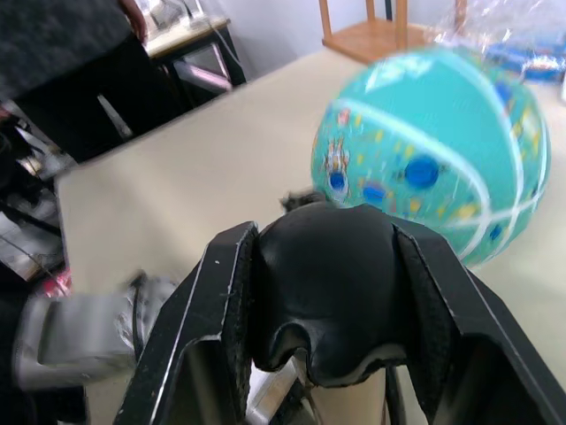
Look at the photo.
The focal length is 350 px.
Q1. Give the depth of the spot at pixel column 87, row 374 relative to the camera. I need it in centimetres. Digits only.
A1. 24.1

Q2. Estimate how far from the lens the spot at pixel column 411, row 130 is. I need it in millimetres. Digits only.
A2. 206

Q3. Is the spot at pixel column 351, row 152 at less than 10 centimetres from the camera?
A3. No

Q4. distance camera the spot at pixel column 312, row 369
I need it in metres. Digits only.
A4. 0.061

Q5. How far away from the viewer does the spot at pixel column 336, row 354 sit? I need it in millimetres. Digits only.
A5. 62

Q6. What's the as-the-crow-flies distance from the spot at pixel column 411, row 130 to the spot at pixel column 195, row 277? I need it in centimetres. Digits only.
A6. 17.9

